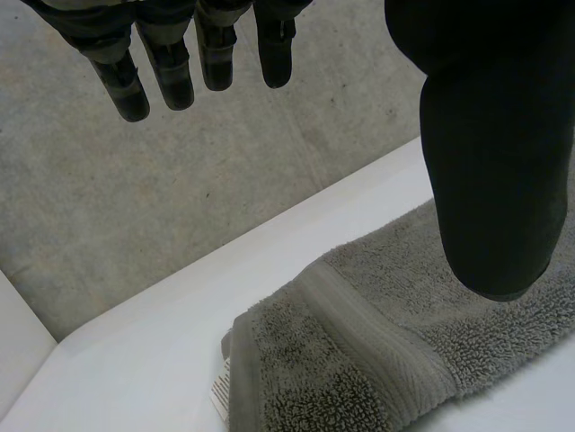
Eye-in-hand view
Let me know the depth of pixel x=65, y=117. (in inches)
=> 23.1 inches
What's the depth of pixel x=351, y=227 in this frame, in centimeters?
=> 44.8 centimeters
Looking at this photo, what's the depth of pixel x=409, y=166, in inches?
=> 23.1 inches
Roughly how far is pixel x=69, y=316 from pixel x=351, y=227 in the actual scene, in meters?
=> 0.536 meters
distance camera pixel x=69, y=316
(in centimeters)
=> 63.1 centimeters
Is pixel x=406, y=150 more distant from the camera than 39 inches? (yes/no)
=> No
